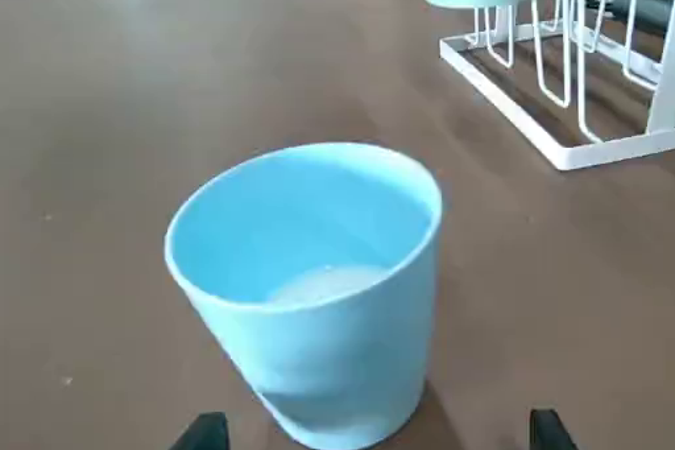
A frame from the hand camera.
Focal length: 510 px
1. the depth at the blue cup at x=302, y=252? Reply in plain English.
The blue cup at x=302, y=252 has a depth from the camera of 0.179 meters.
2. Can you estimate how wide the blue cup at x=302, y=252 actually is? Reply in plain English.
Edge to edge, the blue cup at x=302, y=252 spans 0.071 meters.
